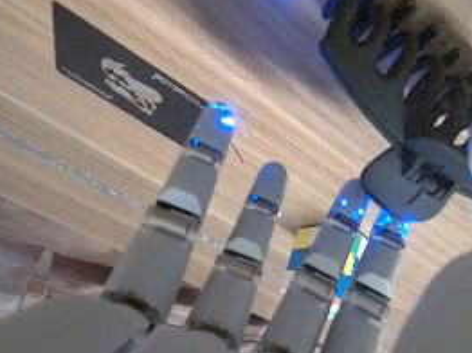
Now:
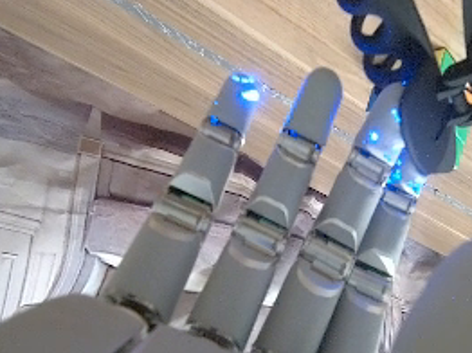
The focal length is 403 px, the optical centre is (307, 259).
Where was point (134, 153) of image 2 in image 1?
[81, 292]
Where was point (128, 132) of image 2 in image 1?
[78, 271]
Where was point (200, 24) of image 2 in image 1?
[143, 190]
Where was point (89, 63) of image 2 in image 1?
[45, 211]
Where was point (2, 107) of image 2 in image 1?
out of view
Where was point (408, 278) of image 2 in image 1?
out of view
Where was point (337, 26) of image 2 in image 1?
hidden
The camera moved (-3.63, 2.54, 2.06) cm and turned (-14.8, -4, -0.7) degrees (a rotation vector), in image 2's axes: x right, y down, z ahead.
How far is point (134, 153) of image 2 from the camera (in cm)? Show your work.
Match in image 1: (81, 292)
Lens distortion: small, but non-square pixels can throw off triangulation
Depth by eye ≈ 56.3 cm
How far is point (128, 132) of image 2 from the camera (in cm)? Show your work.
Match in image 1: (78, 271)
Lens distortion: small, but non-square pixels can throw off triangulation
Depth by eye ≈ 56.7 cm
